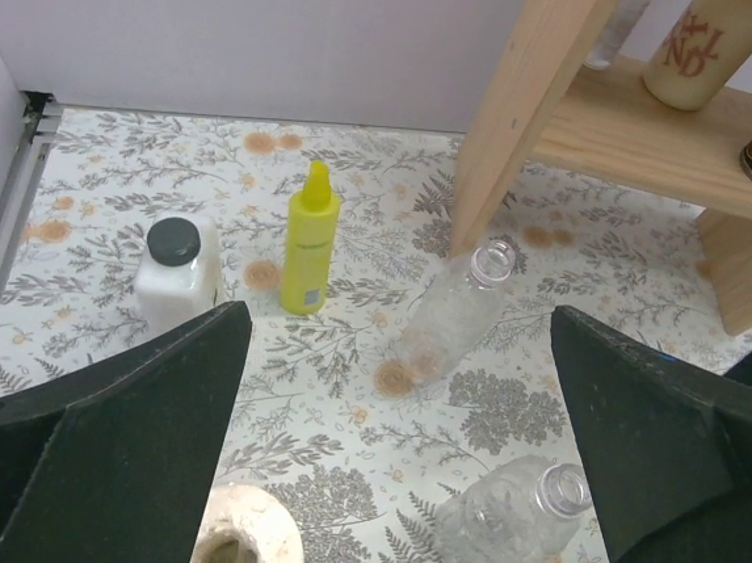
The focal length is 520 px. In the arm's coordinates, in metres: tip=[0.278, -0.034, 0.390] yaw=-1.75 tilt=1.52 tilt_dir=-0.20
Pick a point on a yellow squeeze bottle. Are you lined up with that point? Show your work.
Yellow squeeze bottle: at (315, 205)
Going straight down, the gripper lands at: (297, 523)
Offset right in the image ~ -0.025 m (measured in the arm's xy plane; from this camera angle, the point appears right of the landing spot)
Offset up in the image ~ 0.205 m
Image right, in the arm's axes = (cos(yaw), sin(yaw)) = (cos(-1.75), sin(-1.75)) = (-0.178, -0.984)
Image up, in the arm's axes = (-sin(yaw), cos(yaw)) = (0.984, -0.178)
Move = offset right * image right + offset up * image up = -0.025 * (-0.178, -0.984) + 0.205 * (0.984, -0.178) = (0.206, -0.012) m
Target = tip + move = (0.278, -0.034) + (0.206, -0.012) = (0.484, -0.046) m
Length of the move = sqrt(0.206**2 + (-0.012)**2) = 0.206 m
Lined up (within 0.02 m)? 0.206 >= 0.02, so no
